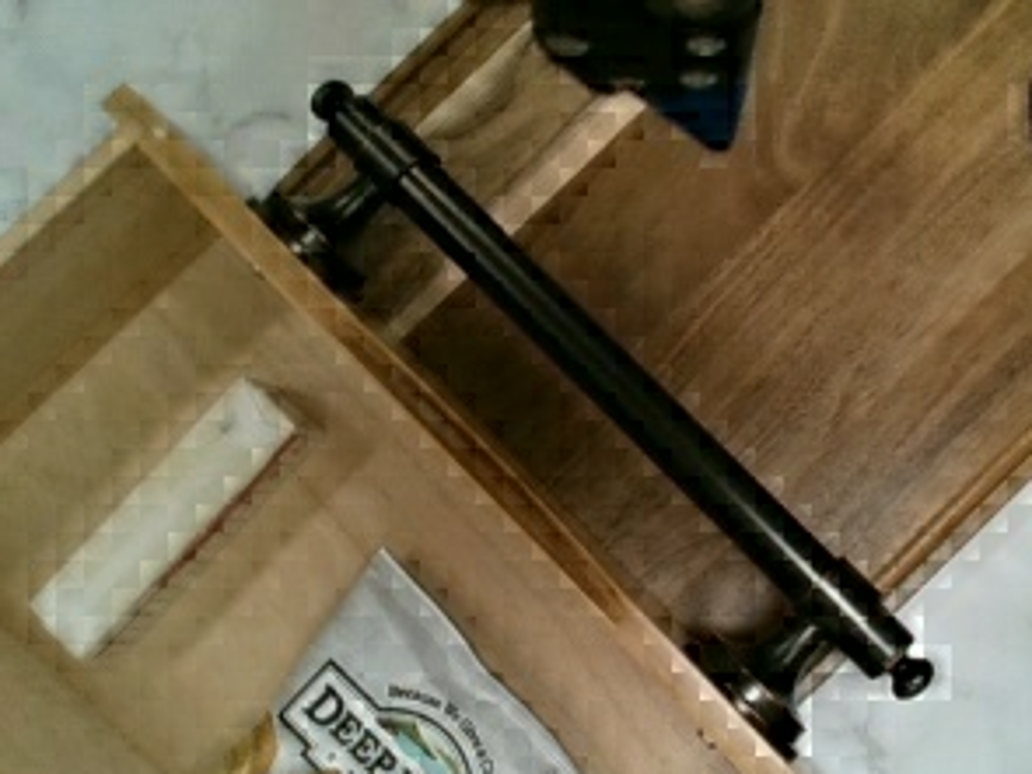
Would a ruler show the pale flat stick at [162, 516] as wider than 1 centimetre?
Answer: Yes.
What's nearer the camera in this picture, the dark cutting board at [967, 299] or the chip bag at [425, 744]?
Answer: The chip bag is closest.
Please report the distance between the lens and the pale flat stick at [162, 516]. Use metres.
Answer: 0.394 metres, roughly.
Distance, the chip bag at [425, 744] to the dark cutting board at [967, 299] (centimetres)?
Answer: Just about 27.3 centimetres.
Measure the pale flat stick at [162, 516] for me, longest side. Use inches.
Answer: I'd say 4.5 inches.
